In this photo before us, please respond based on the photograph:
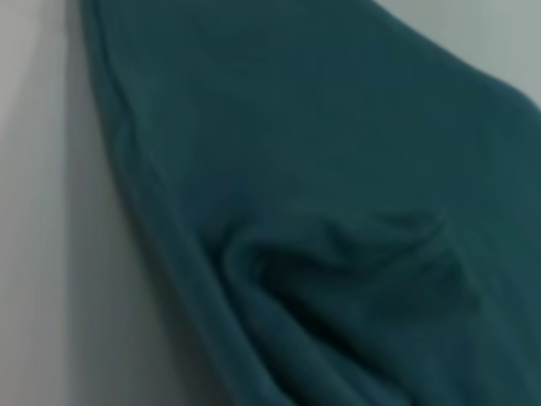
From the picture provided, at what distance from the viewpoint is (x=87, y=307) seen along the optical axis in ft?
0.868

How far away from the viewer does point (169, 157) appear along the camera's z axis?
326 mm

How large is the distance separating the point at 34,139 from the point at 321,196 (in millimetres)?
130

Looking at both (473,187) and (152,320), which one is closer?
(152,320)

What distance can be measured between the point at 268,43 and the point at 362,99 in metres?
0.060

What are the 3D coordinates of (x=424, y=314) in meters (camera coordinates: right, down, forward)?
(0.063, 0.045, 0.375)

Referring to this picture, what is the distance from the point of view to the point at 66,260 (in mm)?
269

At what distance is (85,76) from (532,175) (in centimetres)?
31.6

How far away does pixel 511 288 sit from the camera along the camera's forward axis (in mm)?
447

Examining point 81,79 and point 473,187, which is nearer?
point 81,79

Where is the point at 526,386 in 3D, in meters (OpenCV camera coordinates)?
(0.110, 0.079, 0.398)

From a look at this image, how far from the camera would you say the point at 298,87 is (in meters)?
0.417

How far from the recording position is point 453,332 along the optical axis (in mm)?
384

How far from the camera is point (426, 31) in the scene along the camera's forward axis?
56.3 centimetres

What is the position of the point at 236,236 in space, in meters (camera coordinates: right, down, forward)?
(-0.012, 0.012, 0.323)

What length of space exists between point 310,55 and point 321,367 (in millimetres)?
181

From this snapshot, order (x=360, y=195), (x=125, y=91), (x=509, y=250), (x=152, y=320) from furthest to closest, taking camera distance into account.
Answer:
1. (x=509, y=250)
2. (x=360, y=195)
3. (x=125, y=91)
4. (x=152, y=320)

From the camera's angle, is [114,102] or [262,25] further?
[262,25]

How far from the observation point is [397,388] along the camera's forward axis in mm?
337

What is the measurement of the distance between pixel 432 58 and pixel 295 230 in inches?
9.26

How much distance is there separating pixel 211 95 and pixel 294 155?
0.142 ft

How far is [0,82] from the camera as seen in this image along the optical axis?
294mm

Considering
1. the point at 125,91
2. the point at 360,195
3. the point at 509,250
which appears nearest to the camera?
the point at 125,91
